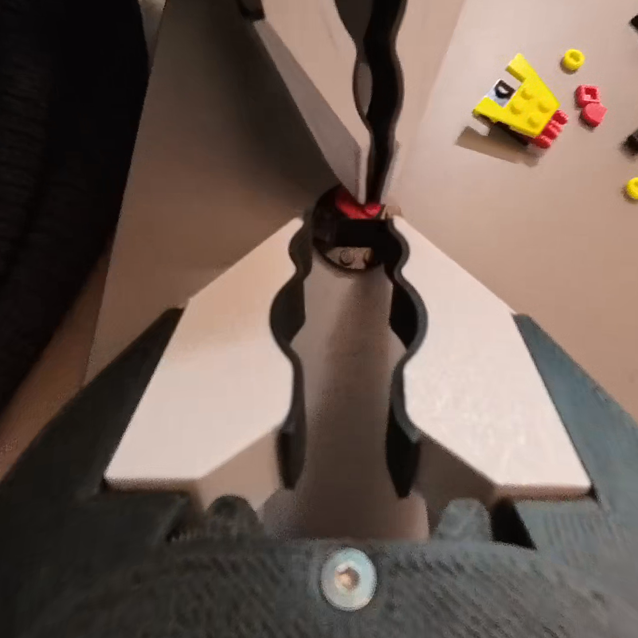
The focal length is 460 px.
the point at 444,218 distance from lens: 16 centimetres
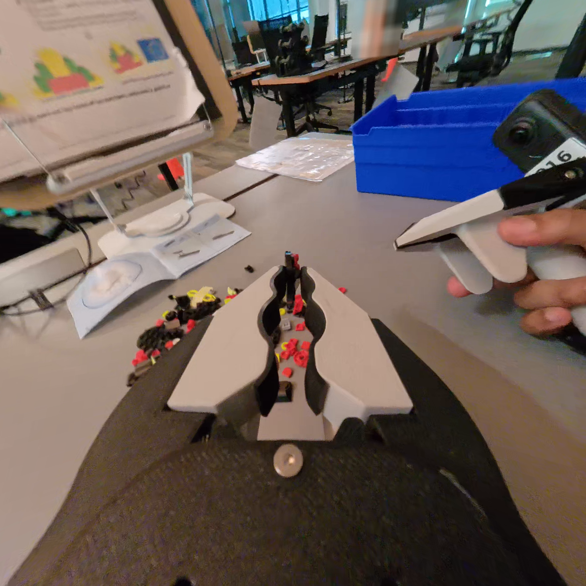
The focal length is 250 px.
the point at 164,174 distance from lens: 177 centimetres
